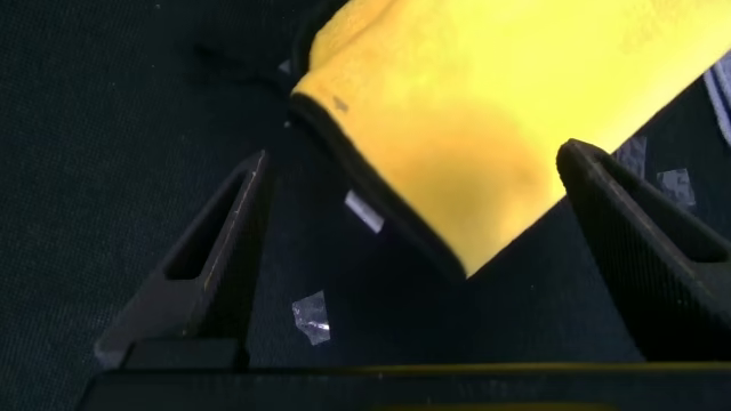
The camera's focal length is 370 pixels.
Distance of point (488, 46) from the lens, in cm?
15.6 centimetres
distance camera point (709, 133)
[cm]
22.4 centimetres
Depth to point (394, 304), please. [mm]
190 millimetres
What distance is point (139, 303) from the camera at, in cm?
7.5 centimetres
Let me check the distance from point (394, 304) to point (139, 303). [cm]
13.5 centimetres
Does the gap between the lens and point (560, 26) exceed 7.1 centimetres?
Yes
